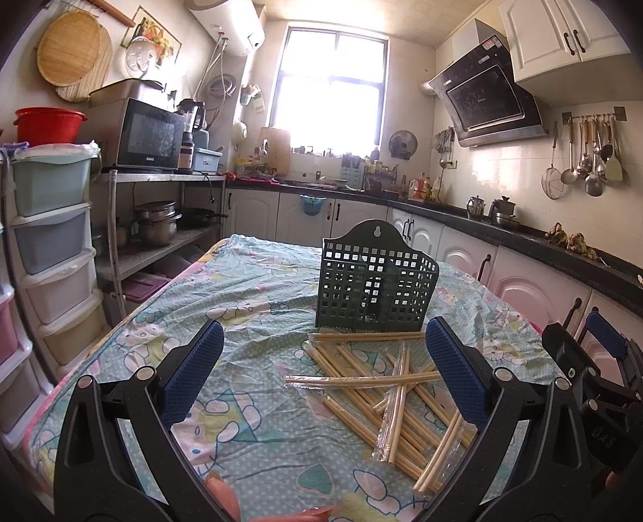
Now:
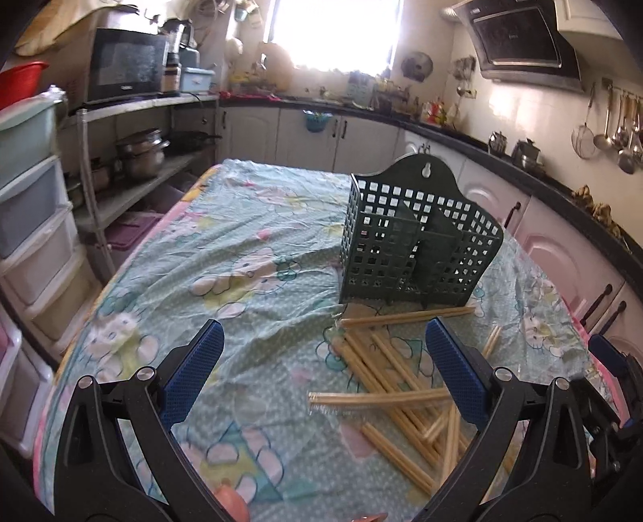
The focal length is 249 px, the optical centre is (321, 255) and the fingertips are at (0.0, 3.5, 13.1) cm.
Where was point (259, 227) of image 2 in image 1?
[259, 282]
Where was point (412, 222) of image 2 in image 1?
[369, 270]
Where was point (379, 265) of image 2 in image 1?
[342, 299]
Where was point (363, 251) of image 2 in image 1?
[329, 289]
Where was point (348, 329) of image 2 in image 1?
[319, 342]
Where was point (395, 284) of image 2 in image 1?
[356, 314]
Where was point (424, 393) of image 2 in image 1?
[373, 378]
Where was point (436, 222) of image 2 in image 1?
[390, 270]
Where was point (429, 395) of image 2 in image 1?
[377, 380]
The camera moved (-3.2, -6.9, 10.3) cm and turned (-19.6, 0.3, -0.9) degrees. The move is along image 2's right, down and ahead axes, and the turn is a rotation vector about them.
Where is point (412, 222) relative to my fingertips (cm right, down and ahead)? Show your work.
Same point in image 1: (369, 270)
Lens distortion: too large to triangulate
Depth by eye ≈ 21.6 cm
Right of the camera ≈ 8.4 cm
Down from the camera ≈ -3.1 cm
From the fingertips = (right, down, depth) - fingertips = (8.4, -3.1, 21.6) - (0.0, 3.5, 13.1) = (8.4, -6.6, 8.5) cm
Between the fingers? no
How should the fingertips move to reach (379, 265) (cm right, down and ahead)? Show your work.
Same point in image 1: (342, 299)
Lens distortion: small
Corrected for the turn = (342, 299) rotated by (19.6, -0.3, 0.9) degrees = (341, 213)
Parallax in y = 213 - 265 = -52 px
Pixels from centre = 213 - 255 = -42 px
Depth = (focal length · move down - pixels from centre · move ahead) / parallax = (249 · (-6.9) - (-42) · 10.3) / (-52) = (-1718.1 - (-432.6)) / (-52) = -1285.5 / (-52) = 24.7 cm
Right of the camera ≈ 6.0 cm
Down from the camera ≈ 1.0 cm
From the fingertips = (right, down, depth) - fingertips = (6.0, 1.0, 24.7) - (0.0, 3.5, 13.1) = (6.0, -2.5, 11.6) cm
Between the fingers? no
